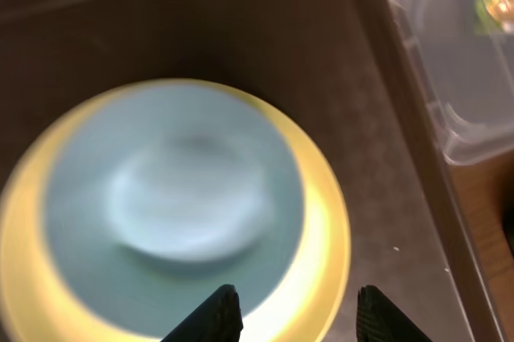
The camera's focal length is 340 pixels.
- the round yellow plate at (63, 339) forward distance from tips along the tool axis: 56 mm
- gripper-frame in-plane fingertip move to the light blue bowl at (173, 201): 71 mm to the left, 23 mm down
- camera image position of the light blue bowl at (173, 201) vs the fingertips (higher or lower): Higher
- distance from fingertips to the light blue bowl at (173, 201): 127 mm
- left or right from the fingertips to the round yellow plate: Left
